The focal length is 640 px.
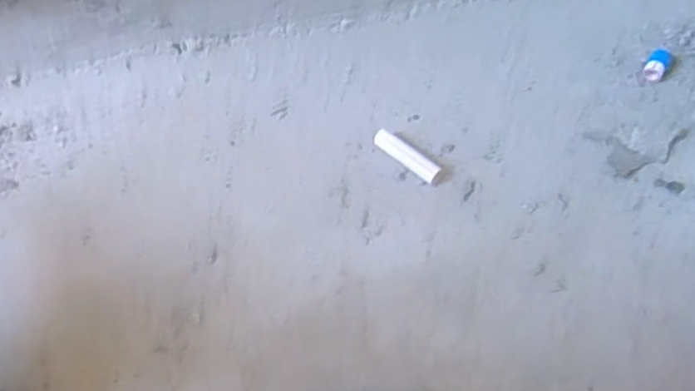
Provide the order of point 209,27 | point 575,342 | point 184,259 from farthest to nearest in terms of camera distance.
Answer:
point 209,27
point 184,259
point 575,342

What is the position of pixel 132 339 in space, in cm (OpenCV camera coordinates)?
(-19.9, 13.3, 59.6)

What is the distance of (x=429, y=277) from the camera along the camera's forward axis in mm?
605

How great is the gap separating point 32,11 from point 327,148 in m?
0.338

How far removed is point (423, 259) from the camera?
24.20 inches

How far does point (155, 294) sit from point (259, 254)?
0.107m

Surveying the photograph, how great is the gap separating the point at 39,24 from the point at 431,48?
42.9cm

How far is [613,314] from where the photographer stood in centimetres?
56.7

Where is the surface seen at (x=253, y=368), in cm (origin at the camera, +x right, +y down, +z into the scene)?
(-8.3, 15.3, 56.9)

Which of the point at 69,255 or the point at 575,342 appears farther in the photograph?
the point at 69,255

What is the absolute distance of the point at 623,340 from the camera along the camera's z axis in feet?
1.814

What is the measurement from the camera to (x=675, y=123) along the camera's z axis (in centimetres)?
68.5

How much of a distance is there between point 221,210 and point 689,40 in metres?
0.559

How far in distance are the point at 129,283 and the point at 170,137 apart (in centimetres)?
17.5

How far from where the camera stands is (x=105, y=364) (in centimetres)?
58.3

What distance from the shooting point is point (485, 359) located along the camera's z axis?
553 mm

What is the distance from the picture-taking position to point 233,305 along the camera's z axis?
23.86 inches

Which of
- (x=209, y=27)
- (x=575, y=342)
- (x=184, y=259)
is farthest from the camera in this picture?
(x=209, y=27)

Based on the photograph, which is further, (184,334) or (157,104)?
(157,104)

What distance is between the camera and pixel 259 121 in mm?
718

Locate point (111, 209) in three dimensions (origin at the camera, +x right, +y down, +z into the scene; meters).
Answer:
(-0.249, 0.014, 0.680)

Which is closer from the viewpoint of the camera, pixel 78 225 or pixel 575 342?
pixel 575 342

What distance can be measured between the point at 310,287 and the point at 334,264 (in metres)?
0.033
